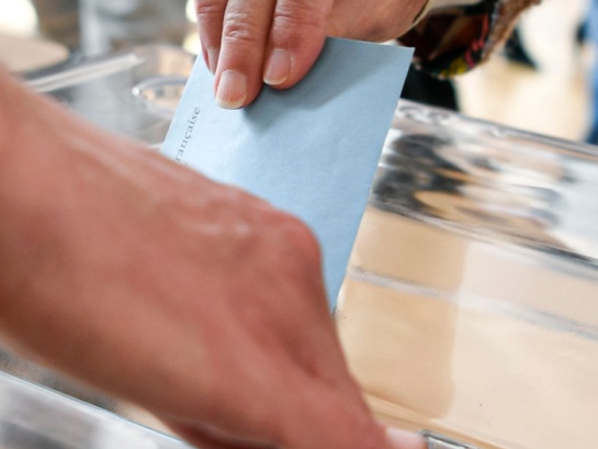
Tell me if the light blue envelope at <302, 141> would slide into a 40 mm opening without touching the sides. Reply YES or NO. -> NO.
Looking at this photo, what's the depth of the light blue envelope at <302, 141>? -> 586 mm.
